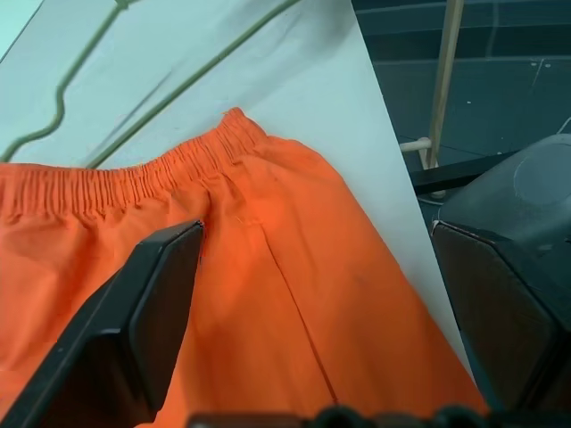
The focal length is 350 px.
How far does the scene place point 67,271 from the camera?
15.5cm

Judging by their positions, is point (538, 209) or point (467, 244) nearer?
point (467, 244)

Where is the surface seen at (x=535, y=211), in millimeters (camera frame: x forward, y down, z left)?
(322, -2, -229)

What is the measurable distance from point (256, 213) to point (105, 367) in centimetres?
10.7

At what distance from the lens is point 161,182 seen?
0.603 ft

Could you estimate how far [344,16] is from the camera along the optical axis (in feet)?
0.85

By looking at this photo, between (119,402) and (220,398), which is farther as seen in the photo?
(220,398)

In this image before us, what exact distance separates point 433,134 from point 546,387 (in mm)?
1007

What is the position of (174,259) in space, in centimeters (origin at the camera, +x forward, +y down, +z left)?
(7.9, 1.0, 2.5)

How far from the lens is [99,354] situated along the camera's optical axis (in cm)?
5.9

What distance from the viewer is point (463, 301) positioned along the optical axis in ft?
0.29

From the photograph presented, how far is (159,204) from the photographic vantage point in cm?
17.5

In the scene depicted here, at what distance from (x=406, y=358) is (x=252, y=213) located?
87 millimetres

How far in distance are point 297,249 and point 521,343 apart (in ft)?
0.29

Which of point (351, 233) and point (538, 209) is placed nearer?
point (351, 233)

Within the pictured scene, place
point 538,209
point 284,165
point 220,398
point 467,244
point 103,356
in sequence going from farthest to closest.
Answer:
point 538,209, point 284,165, point 220,398, point 467,244, point 103,356

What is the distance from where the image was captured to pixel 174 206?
6.64 inches

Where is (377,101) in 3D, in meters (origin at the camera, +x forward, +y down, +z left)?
(0.211, -0.067, -0.055)

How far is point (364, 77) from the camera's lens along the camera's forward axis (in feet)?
0.74

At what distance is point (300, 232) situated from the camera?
0.15 m

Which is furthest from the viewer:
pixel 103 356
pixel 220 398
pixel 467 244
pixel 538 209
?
pixel 538 209

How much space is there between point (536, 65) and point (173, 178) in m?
1.04

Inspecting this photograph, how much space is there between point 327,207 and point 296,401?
0.08 meters
